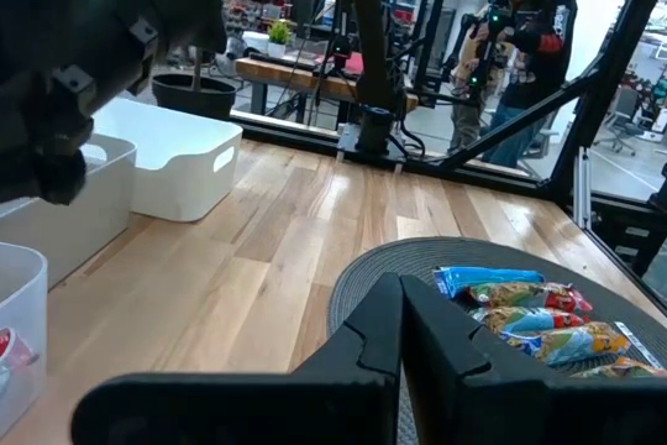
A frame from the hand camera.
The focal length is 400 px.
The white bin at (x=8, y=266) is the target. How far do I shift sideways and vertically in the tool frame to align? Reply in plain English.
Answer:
The gripper should go 22 cm to the left and 4 cm down.
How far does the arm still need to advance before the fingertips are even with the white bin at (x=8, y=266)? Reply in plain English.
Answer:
Close to 11 cm.
